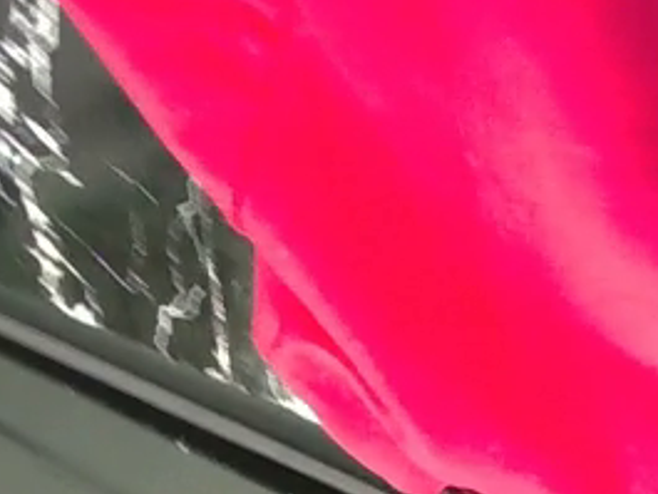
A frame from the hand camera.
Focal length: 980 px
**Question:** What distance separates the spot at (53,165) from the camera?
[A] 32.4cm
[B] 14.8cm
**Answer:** [A]

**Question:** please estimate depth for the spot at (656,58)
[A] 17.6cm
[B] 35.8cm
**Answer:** [A]

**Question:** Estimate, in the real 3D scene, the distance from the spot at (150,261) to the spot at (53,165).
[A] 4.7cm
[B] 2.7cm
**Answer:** [A]

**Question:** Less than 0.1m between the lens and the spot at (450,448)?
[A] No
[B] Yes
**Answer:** [A]

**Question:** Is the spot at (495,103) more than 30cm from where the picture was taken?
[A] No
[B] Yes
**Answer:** [A]

